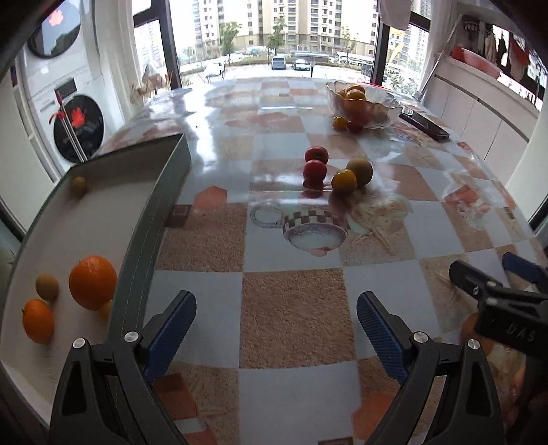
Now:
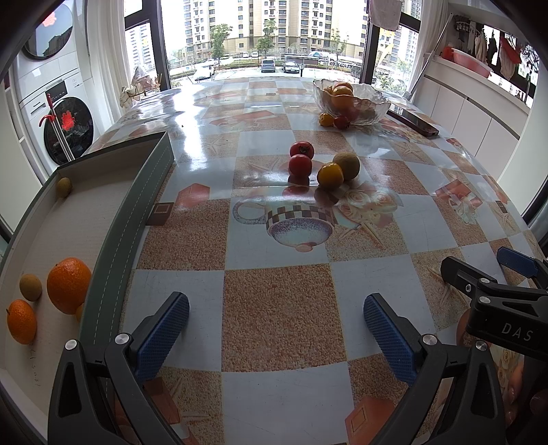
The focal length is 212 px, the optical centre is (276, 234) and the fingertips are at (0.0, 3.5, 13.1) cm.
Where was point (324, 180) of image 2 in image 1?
[338, 186]
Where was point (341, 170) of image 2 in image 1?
[355, 176]
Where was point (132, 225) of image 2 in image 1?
[155, 226]
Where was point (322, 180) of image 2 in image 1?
[336, 185]
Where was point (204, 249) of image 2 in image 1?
[223, 251]
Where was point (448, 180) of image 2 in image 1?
[457, 185]
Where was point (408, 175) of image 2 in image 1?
[418, 181]
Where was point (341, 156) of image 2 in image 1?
[355, 163]
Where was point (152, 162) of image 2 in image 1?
[172, 164]
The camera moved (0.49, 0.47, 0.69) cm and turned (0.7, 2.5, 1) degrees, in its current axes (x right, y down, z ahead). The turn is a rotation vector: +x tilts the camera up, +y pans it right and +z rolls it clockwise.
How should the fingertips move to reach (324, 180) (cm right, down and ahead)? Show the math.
Same point in image 1: (338, 186)
Lens distortion: small
With the camera's turn undone = (338, 186) rotated by (-0.7, -2.5, -1) degrees = (327, 188)
Parallax in y = 188 − 180 = 8 px, too small to triangulate
Estimated depth ≈ 16.5 cm
Right of the camera ≈ 3.9 cm
Down from the camera ≈ -4.3 cm
Offset = (right, down, depth) − fingertips = (3.9, -4.3, 16.5) − (0.0, 3.5, 13.1) = (3.9, -7.8, 3.4) cm
Between the fingers? no
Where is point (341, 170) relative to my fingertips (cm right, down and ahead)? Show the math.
Same point in image 1: (355, 176)
Lens distortion: small
With the camera's turn undone = (355, 176) rotated by (-0.7, -2.5, -1) degrees = (343, 178)
Parallax in y = 178 − 170 = 8 px, too small to triangulate
Estimated depth ≈ 16.5 cm
Right of the camera ≈ 5.5 cm
Down from the camera ≈ -5.3 cm
Offset = (right, down, depth) − fingertips = (5.5, -5.3, 16.5) − (0.0, 3.5, 13.1) = (5.5, -8.8, 3.4) cm
Between the fingers? no
